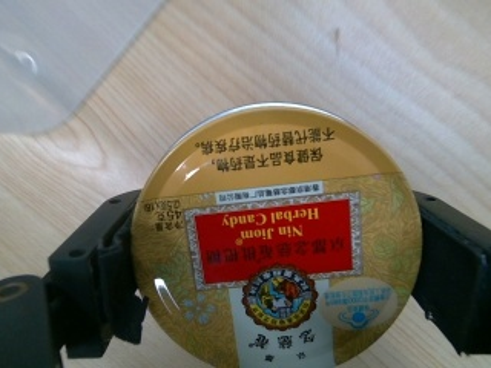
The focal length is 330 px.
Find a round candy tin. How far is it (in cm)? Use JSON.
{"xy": [276, 230], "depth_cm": 7.4}
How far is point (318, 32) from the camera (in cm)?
13.2
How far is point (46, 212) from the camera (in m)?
0.141
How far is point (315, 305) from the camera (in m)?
0.077
